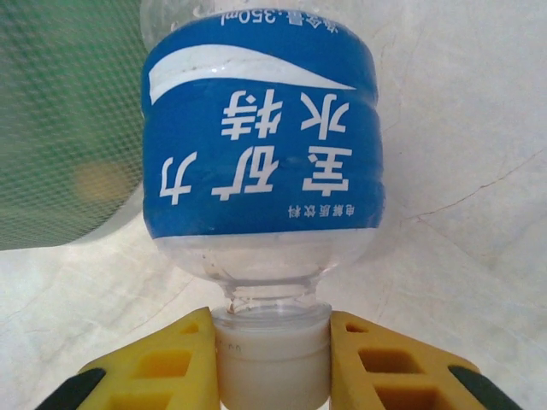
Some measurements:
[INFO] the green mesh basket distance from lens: 5 in.
